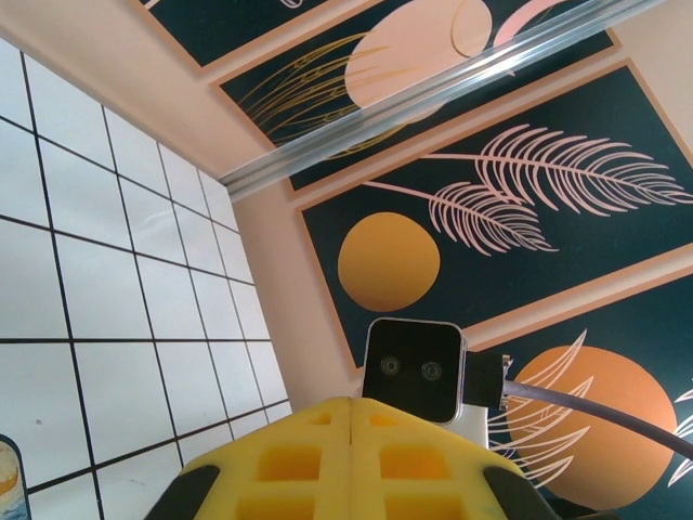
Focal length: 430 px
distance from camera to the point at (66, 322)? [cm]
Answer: 34.6 cm.
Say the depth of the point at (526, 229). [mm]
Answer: 705 mm.
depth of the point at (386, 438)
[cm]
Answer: 7.2 cm.
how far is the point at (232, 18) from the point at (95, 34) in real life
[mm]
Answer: 152 mm.
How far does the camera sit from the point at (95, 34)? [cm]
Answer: 46.6 cm.
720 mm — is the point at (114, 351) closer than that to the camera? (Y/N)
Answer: Y.
